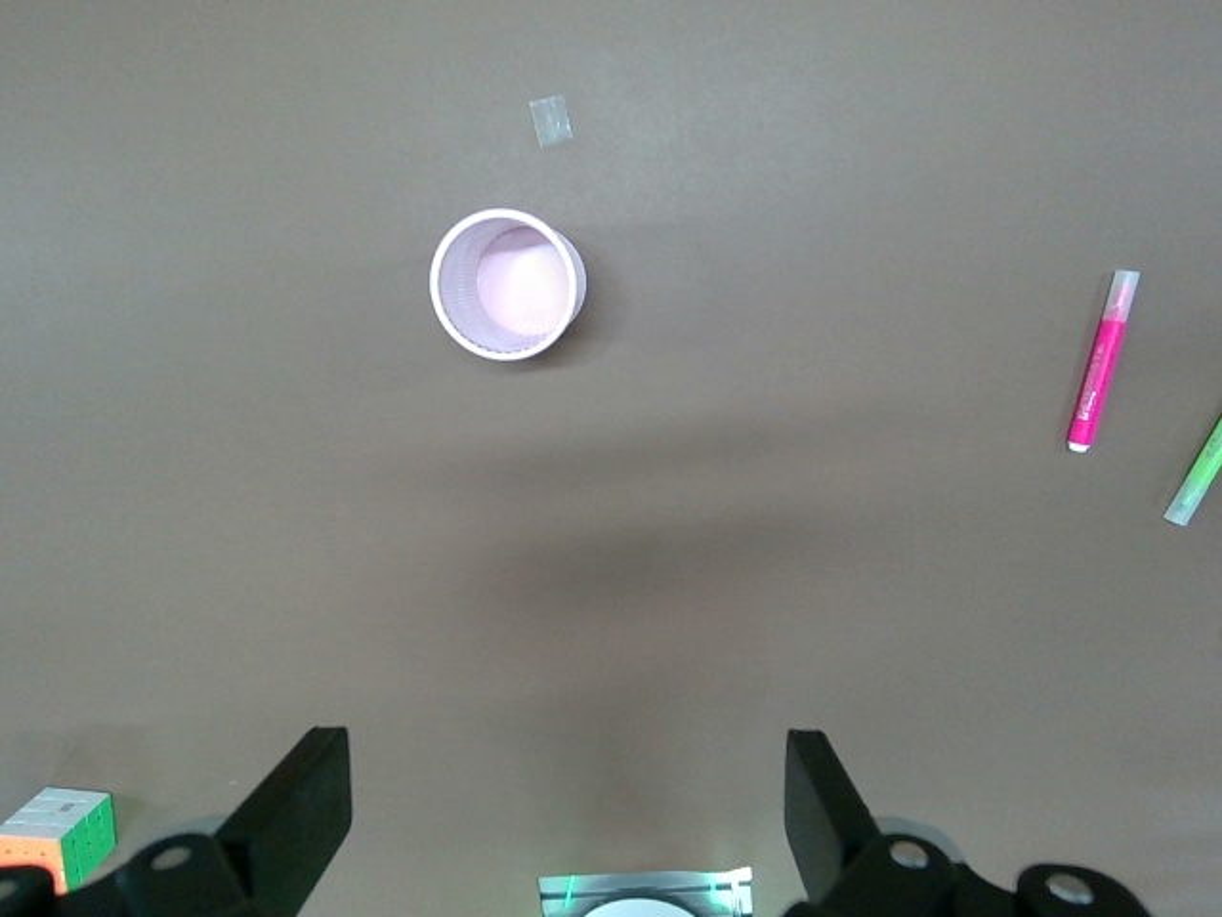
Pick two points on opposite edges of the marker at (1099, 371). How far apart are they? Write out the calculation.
True size ≈ 13.1 cm
Opposite edges: (1077, 452), (1128, 272)
Size in pixels = √((1128 - 1077)² + (452 - 272)²) = 187 px
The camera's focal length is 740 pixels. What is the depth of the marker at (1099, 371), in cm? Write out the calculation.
Distance from the camera = focal length · true size / size in pixels = 740 · 13.1 / 187 = 51.8 cm
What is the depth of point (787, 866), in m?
0.655
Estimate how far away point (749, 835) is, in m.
0.649
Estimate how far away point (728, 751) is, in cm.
62.9
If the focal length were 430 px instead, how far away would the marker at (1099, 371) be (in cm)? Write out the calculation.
Distance from the camera = focal length · true size / size in pixels = 430 · 13.1 / 187 = 30.1 cm
